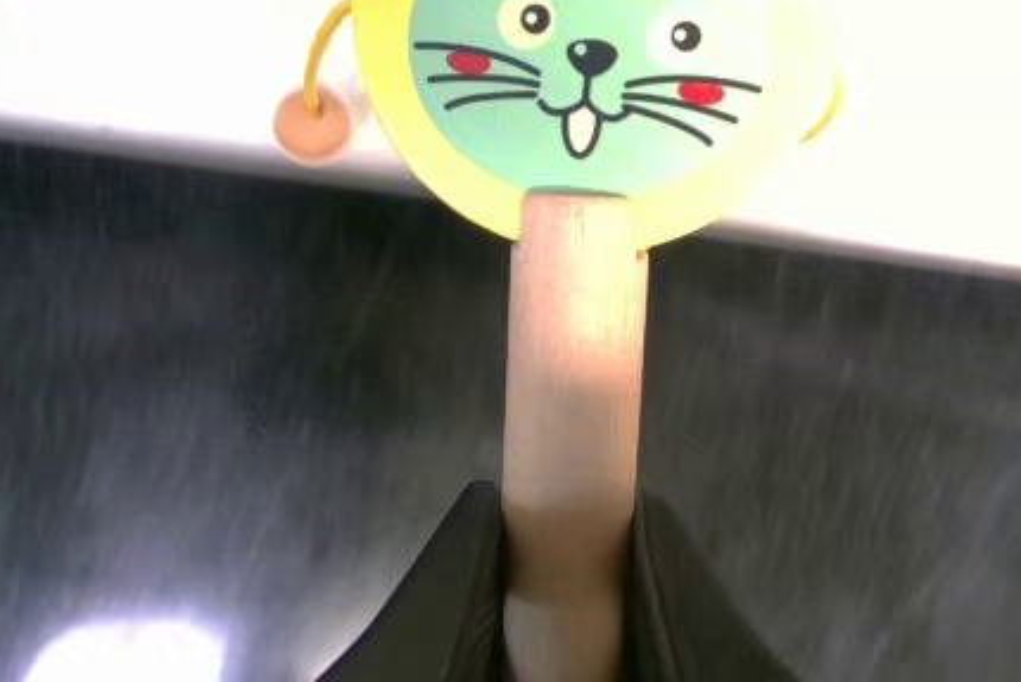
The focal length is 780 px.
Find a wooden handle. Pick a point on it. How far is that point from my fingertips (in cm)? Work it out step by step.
Where the fingertips would meet: pixel (568, 501), depth ≈ 9.9 cm
Wooden handle: pixel (578, 262), depth ≈ 8.4 cm
Ahead = object depth − fingertip depth = 8.4 − 9.9 = -1.5 cm
Right of the fingertips ≈ 0.1 cm
Down from the fingertips ≈ -3.0 cm
Distance = √(ahead² + right² + down²) = √((-1.5)² + 0.1² + (-3.0)²) = 3.4 cm
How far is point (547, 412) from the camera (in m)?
0.084
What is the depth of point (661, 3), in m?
0.080
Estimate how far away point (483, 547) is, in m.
0.081
